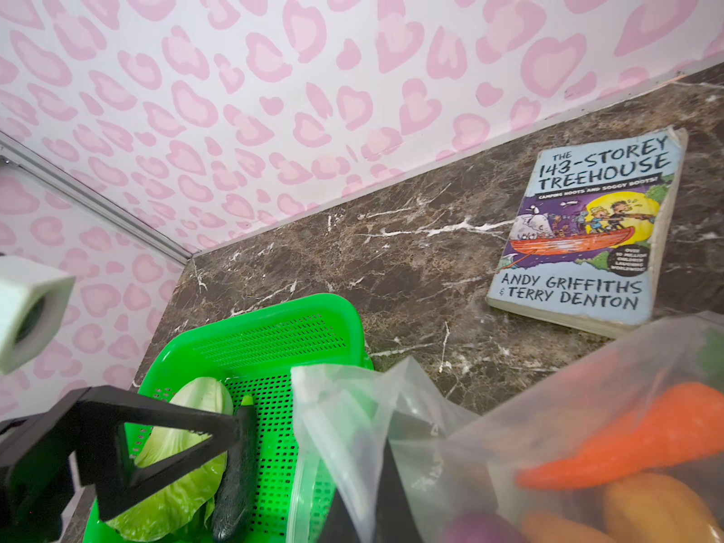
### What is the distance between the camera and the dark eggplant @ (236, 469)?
About 36.4 centimeters from the camera.

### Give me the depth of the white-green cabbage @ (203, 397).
Somewhere near 41.5 centimeters.

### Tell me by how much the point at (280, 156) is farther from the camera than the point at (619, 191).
It's 26.6 centimeters farther away.

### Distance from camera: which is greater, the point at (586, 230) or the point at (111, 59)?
The point at (111, 59) is farther.

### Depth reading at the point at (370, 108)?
Maybe 46.9 centimeters.

